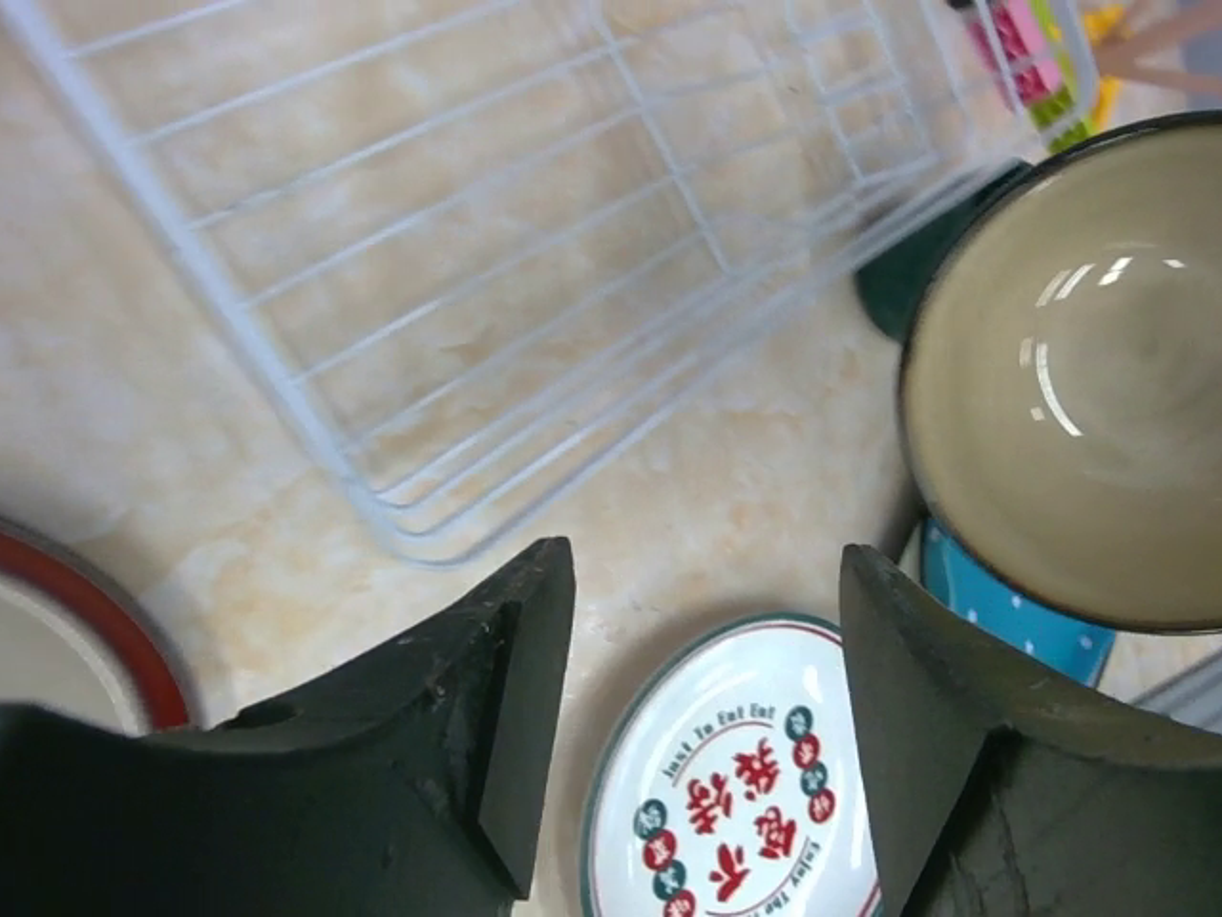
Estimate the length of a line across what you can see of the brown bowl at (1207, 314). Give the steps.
Actual span ≈ 12.6 cm
Opposite edges: (1198, 113), (1198, 629)
Apparent span = 629 - 113 = 516 px
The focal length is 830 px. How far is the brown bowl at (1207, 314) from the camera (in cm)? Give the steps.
Depth = focal length · actual span / apparent span = 830 · 12.6 / 516 = 20.3 cm
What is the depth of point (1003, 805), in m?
0.07
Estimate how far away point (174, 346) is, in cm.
29.1
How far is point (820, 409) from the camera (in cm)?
45.4
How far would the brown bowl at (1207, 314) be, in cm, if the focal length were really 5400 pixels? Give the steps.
Depth = focal length · actual span / apparent span = 5400 · 12.6 / 516 = 131.9 cm
